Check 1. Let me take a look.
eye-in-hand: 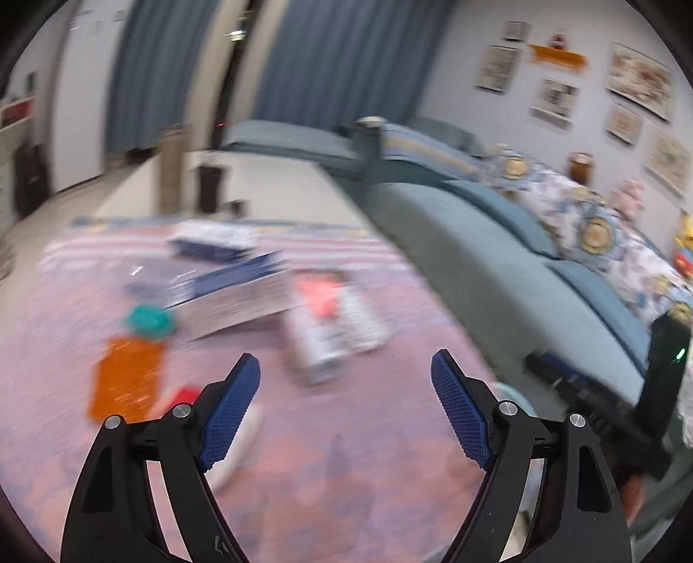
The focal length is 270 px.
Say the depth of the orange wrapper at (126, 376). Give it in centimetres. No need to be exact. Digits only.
19
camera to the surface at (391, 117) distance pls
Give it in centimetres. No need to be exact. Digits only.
220
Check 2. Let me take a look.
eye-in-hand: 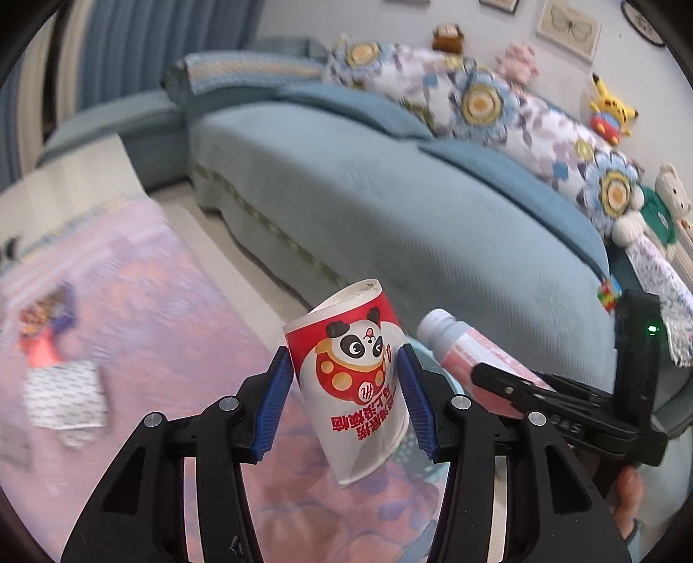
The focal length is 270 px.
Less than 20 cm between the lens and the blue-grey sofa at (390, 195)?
No
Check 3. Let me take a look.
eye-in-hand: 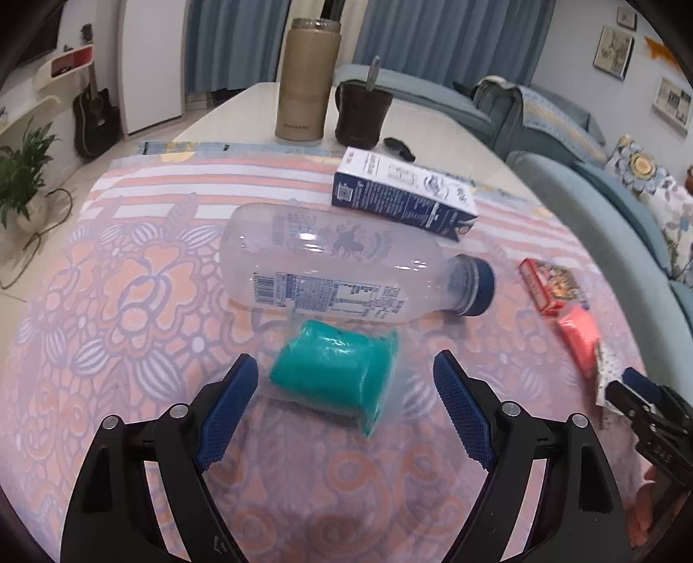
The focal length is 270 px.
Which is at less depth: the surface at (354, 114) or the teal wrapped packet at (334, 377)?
teal wrapped packet at (334, 377)
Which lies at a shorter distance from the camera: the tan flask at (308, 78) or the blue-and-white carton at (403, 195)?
blue-and-white carton
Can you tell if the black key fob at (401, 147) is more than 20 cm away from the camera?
Yes
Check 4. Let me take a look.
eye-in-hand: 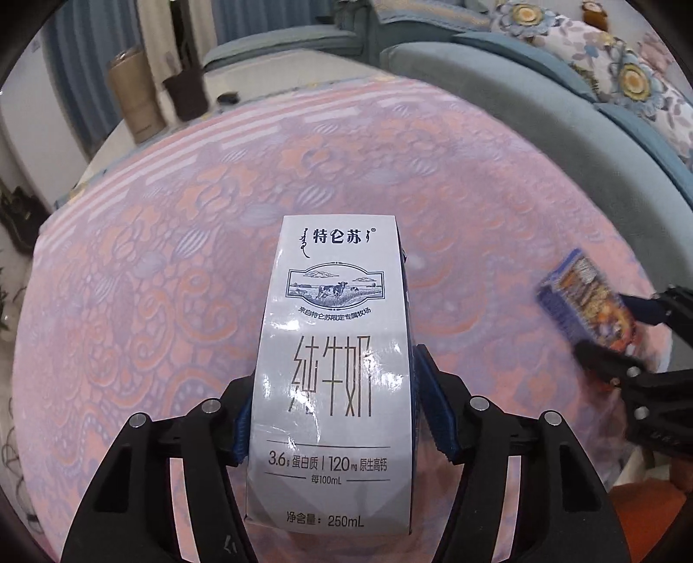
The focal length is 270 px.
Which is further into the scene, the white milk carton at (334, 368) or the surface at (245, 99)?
surface at (245, 99)
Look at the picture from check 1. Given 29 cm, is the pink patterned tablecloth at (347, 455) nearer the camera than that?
Yes
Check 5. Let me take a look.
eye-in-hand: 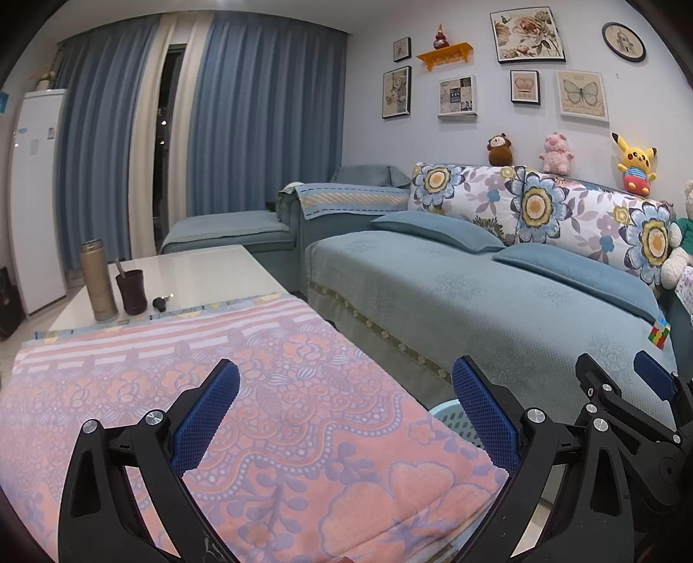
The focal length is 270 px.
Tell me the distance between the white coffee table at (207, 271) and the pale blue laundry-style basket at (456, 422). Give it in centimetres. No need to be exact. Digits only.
84
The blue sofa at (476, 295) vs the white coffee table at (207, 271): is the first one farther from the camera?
No
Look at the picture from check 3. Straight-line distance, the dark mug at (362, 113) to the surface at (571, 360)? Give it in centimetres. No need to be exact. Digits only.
39
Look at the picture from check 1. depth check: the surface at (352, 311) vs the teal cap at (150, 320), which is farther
surface at (352, 311)
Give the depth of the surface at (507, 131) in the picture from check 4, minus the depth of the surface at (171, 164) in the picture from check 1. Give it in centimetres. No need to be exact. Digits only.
-13
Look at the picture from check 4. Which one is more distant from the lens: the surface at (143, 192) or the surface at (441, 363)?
surface at (143, 192)
